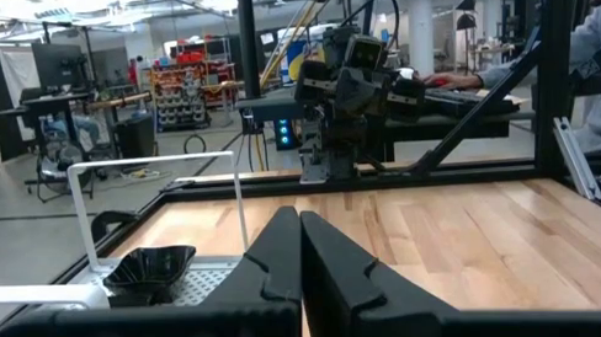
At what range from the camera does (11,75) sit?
363.6 cm

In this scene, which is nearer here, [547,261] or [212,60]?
[547,261]

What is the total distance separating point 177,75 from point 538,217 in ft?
14.173

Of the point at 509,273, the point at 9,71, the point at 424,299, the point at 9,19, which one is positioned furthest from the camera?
the point at 9,19

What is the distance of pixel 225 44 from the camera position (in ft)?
14.462

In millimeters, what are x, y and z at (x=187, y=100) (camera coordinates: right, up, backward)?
(-1285, 778, -4417)

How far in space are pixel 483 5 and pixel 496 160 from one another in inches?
159.21

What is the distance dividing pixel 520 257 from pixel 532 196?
6.63 inches

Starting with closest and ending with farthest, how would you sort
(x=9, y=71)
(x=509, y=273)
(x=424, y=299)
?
(x=424, y=299)
(x=509, y=273)
(x=9, y=71)

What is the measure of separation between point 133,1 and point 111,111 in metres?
1.394

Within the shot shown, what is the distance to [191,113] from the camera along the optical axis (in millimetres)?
4459

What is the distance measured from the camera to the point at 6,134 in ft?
11.964

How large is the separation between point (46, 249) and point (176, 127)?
2447 mm

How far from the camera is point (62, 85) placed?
3.744 metres

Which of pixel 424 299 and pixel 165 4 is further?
pixel 165 4

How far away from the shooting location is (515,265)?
1.592ft

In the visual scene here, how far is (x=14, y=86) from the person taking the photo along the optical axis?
11.996 ft

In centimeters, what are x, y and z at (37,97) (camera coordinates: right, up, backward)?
(-245.4, 66.0, -348.1)

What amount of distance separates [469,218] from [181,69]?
4.270 m

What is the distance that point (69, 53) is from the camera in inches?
152.30

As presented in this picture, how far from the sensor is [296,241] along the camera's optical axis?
0.084 meters

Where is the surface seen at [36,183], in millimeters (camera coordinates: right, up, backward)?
(-2325, -137, -3305)

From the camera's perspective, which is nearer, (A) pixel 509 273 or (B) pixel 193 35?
(A) pixel 509 273
